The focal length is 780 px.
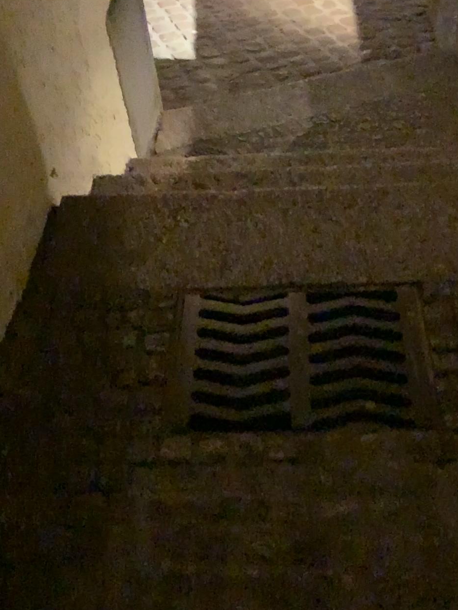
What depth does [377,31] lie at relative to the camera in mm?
3835

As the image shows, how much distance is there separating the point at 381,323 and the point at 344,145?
1.32 meters

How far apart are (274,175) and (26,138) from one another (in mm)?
838

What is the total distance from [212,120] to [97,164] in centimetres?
88

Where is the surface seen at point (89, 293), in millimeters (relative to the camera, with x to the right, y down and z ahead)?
(-312, -25, 1767)

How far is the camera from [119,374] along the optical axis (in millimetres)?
1600

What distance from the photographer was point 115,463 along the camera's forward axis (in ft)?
4.73

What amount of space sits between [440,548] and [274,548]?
0.28 meters

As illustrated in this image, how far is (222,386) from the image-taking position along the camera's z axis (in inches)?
62.0

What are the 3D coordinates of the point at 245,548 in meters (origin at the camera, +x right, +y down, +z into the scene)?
(0.03, 0.40, 1.29)

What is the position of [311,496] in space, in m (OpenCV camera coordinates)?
(0.15, 0.34, 1.37)

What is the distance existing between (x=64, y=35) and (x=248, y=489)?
1.29 metres

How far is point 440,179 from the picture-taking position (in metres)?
1.98

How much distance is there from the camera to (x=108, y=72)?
2.44 m

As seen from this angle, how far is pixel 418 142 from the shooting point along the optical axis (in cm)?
281

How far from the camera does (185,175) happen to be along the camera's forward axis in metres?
2.36

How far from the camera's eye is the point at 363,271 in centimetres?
175
